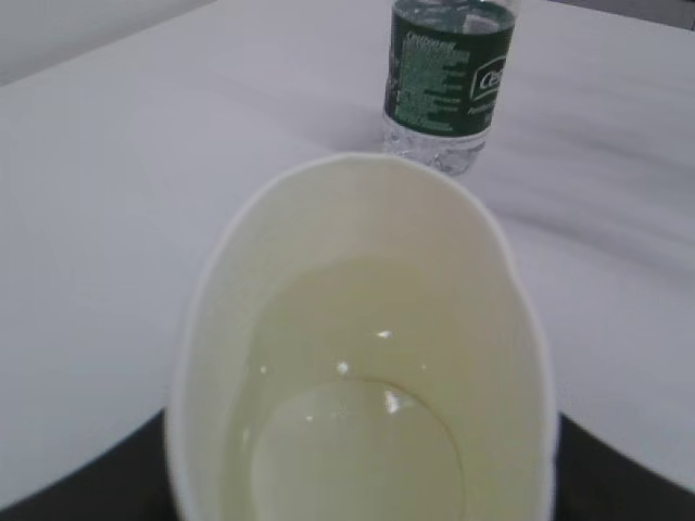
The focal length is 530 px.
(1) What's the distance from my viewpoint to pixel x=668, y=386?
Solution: about 7.8 in
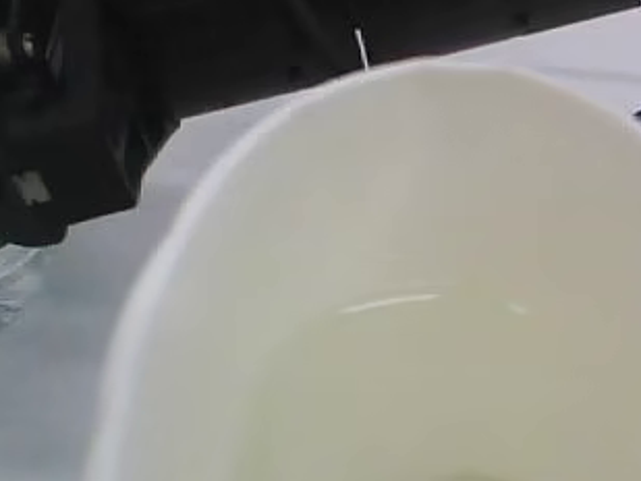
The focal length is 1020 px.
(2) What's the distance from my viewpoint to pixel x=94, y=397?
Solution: about 10.3 in
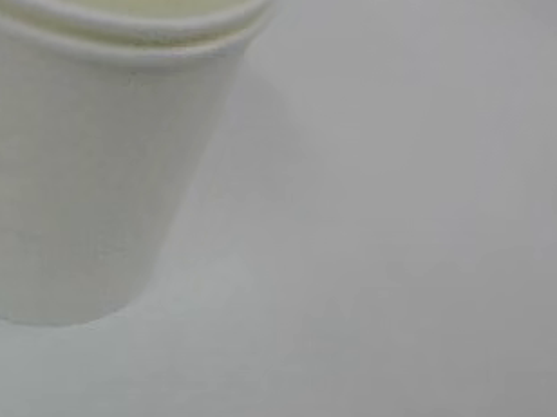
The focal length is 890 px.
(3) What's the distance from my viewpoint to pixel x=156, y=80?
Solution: about 5.7 in
